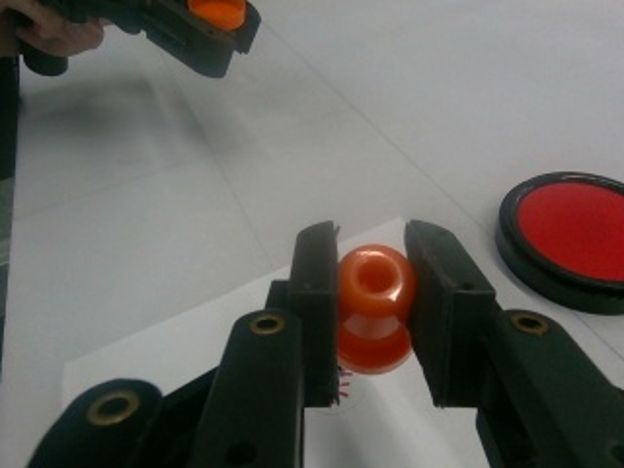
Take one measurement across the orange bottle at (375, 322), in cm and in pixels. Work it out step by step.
True size ~ 2.6 cm
Edge pixels: (374, 373), (378, 247)
Apparent size = sqrt((378 - 374)**2 + (373 - 247)**2) = 126 px
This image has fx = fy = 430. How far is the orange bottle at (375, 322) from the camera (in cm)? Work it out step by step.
Distance = focal length * true size / apparent size = 430 * 2.6 / 126 = 8.9 cm
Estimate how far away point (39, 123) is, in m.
0.280
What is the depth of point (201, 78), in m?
0.309
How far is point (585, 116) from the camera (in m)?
0.247
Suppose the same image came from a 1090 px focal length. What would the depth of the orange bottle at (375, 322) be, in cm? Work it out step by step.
Distance = focal length * true size / apparent size = 1090 * 2.6 / 126 = 22.5 cm
